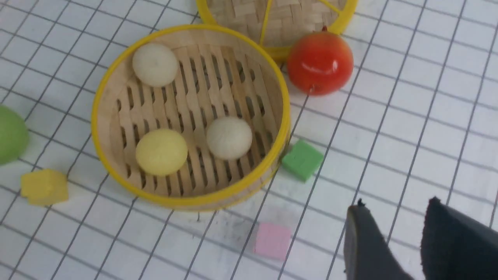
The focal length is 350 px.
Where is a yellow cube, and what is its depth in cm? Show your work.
Position in the image: (44, 183)
Edges: (42, 170), (45, 205)
Span in the image = √((45 − 42)² + (205 − 170)²) = 35 px
True span ≈ 4.4 cm
Distance from the camera = focal length × true span ÷ span in the image = 350 × 4.4 ÷ 35 = 44.0 cm
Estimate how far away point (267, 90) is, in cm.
42.9
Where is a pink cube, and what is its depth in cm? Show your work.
Position in the image: (274, 234)
Edges: (256, 237), (289, 245)
Span in the image = √((289 − 256)² + (245 − 237)²) = 34 px
True span ≈ 3.5 cm
Distance from the camera = focal length × true span ÷ span in the image = 350 × 3.5 ÷ 34 = 36.0 cm
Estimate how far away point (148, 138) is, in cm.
38.8
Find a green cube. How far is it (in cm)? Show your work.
Position in the image: (301, 160)
Edges: (292, 173), (313, 147)
Span in the image = √((313 − 292)² + (173 − 147)²) = 33 px
True span ≈ 3.8 cm
Distance from the camera = focal length × true span ÷ span in the image = 350 × 3.8 ÷ 33 = 40.3 cm
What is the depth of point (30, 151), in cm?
46.6
